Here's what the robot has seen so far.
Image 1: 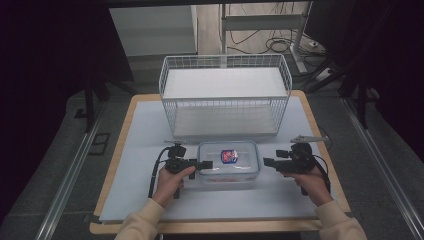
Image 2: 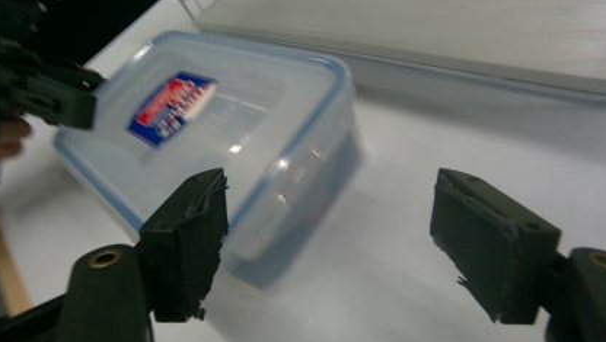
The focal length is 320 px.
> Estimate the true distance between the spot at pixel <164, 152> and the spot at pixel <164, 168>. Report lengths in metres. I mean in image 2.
0.012
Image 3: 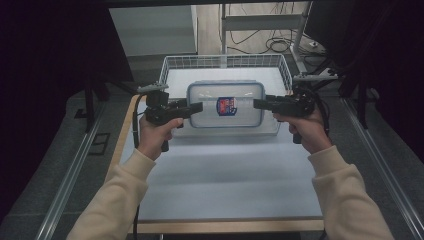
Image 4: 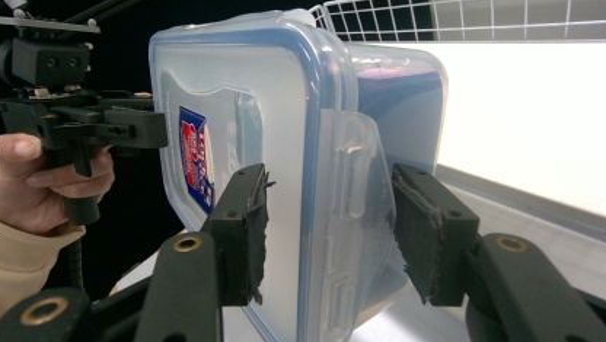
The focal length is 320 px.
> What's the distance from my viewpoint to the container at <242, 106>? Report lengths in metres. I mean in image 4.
0.127
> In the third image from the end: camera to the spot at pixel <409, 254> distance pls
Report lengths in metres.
0.164
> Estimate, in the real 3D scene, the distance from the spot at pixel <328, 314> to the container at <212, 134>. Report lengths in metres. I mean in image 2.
0.110
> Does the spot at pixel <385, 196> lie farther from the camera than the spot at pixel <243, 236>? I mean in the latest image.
Yep.
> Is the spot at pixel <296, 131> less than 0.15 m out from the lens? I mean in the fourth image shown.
Yep.
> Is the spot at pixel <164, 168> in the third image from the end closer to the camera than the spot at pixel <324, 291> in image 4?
Nope.
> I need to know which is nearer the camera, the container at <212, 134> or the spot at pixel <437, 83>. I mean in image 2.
container at <212, 134>
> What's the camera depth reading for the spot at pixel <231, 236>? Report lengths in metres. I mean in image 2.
0.130
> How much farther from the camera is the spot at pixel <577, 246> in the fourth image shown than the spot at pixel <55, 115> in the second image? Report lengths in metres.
0.122
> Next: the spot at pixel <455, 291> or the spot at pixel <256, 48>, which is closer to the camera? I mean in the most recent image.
spot at pixel <455, 291>
